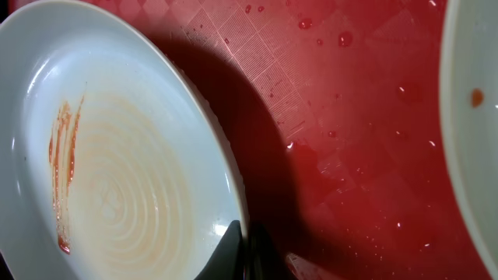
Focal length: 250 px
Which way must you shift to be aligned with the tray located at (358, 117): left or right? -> Right.
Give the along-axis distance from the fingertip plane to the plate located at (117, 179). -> 0.035 meters.
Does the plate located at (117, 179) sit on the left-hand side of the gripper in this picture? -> Yes.
